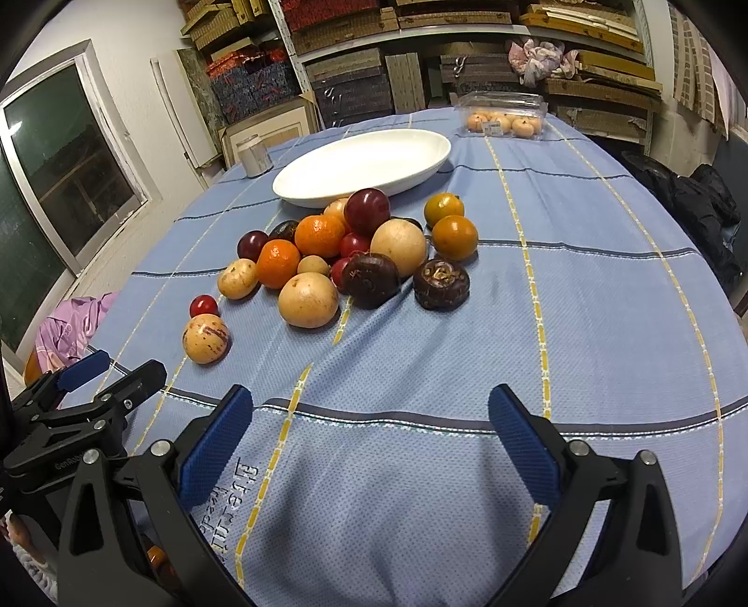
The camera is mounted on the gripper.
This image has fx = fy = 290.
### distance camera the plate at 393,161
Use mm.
Estimated at 400 mm.

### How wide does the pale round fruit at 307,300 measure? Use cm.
Roughly 4.5 cm.

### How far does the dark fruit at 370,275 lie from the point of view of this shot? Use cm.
Maybe 20.0 cm.

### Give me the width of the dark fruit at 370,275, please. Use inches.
1.6 in

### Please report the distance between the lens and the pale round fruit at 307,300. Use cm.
The pale round fruit at 307,300 sits about 20.3 cm away.

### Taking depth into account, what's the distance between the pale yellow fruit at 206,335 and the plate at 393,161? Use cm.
Roughly 35.6 cm.

